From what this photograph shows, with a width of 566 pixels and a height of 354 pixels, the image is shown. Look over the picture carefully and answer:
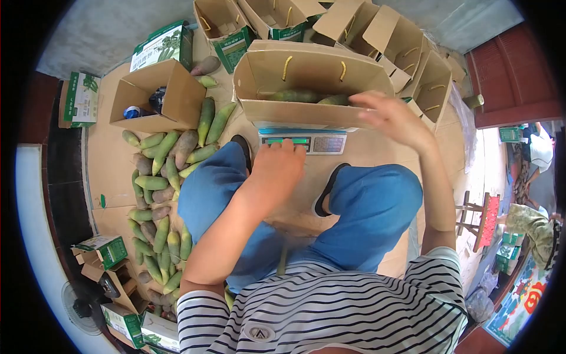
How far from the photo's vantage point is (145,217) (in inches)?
24.77

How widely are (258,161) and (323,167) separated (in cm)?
49.8

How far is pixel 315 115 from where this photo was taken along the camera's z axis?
40.0 cm

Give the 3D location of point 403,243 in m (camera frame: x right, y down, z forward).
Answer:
(0.576, 0.366, 0.769)

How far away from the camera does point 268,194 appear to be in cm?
23.4

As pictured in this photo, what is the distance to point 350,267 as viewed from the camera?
15.17 inches

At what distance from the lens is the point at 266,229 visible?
375mm

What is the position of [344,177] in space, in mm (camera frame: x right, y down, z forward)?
(155, 14, 537)

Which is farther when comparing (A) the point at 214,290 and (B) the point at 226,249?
(A) the point at 214,290

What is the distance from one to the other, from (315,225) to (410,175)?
526 mm

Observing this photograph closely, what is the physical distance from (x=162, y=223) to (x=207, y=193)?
2.219 ft

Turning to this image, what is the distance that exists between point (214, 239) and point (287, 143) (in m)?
0.19

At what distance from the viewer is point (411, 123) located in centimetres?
21.7

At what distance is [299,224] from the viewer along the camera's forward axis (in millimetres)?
751

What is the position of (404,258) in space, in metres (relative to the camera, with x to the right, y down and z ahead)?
(0.611, 0.470, 0.775)

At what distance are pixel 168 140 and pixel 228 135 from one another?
26.3 cm

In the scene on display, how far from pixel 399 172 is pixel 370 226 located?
0.410ft

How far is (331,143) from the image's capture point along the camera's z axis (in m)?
0.68

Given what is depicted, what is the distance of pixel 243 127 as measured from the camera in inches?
28.40
